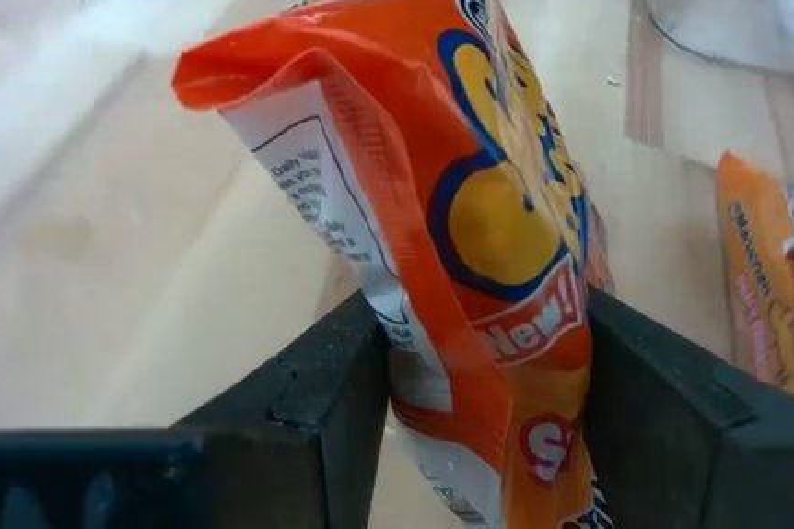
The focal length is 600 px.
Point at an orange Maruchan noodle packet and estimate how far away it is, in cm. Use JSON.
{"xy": [374, 87], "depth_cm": 6.6}
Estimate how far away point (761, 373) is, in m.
0.182
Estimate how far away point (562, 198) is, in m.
0.095
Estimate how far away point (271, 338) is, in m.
0.166
